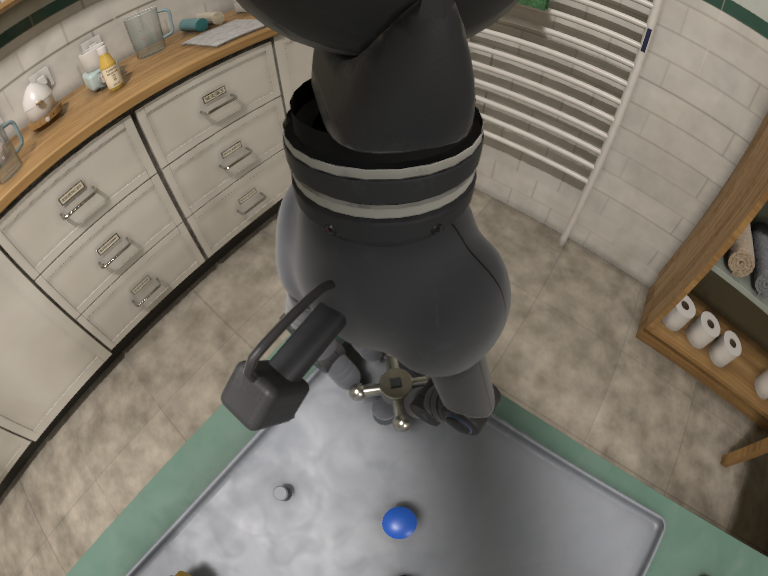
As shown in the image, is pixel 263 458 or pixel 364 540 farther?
pixel 263 458

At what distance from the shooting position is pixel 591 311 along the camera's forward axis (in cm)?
128.9

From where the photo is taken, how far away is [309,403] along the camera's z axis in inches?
11.75

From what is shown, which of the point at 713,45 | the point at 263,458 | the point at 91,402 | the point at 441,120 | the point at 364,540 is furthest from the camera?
the point at 91,402

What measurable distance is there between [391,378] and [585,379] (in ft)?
3.748

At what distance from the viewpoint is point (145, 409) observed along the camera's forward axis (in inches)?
42.45

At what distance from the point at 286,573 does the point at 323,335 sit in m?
0.228

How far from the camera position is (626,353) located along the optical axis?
3.873 feet

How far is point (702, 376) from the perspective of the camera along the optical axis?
3.482 ft

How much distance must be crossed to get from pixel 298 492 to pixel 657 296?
143.9cm

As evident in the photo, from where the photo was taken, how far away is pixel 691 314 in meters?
1.016

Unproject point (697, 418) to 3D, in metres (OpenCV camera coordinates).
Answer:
(1.213, 0.505, 1.002)

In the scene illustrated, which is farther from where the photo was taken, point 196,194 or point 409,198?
point 196,194

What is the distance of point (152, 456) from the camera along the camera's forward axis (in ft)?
3.233

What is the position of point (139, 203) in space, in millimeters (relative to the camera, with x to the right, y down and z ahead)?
(-751, -260, 942)

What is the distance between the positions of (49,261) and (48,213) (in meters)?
0.145

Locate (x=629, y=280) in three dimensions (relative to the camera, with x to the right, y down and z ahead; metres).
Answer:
(1.075, -0.033, 1.371)

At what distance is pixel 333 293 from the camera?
0.126m

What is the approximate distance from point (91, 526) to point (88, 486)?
0.495ft

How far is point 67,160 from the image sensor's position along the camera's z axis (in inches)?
26.34

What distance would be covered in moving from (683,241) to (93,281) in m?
2.096

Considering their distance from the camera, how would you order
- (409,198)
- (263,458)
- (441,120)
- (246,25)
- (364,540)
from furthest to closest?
1. (246,25)
2. (263,458)
3. (364,540)
4. (409,198)
5. (441,120)

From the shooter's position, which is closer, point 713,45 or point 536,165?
point 713,45
